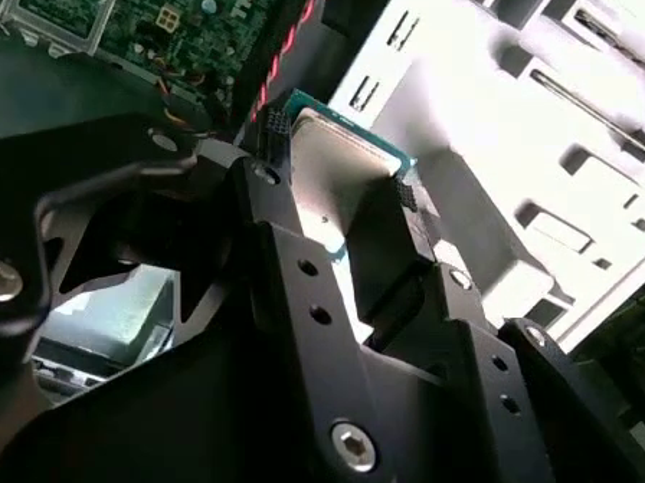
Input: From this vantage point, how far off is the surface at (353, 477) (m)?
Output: 0.062 m
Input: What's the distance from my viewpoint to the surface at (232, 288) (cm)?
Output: 9.8 cm
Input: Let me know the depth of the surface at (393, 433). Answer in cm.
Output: 8.2 cm
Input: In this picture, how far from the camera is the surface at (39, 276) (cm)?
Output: 6.8 cm
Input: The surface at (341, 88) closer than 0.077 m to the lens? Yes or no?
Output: no
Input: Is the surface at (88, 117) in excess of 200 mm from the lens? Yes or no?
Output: yes
